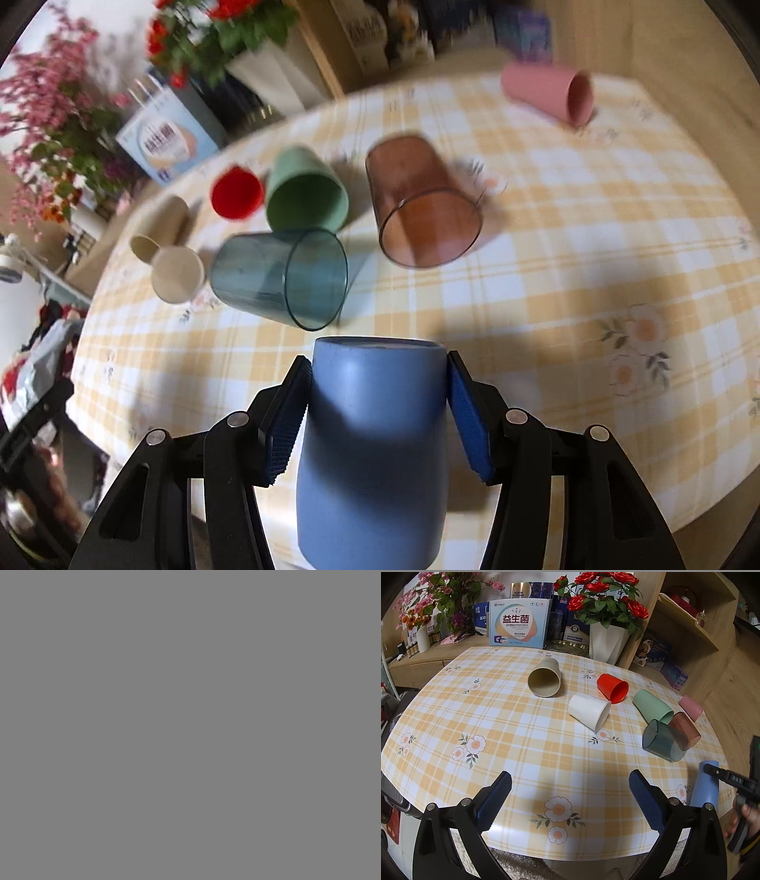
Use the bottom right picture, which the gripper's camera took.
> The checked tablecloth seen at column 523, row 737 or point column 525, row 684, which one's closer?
The checked tablecloth seen at column 523, row 737
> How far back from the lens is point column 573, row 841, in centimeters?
Approximately 15.7cm
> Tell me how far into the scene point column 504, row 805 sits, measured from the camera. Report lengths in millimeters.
Approximately 169mm
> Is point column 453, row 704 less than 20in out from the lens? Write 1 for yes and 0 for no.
1
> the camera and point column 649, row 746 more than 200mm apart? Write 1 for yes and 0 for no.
1
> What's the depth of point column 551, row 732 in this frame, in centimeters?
Approximately 26.6cm
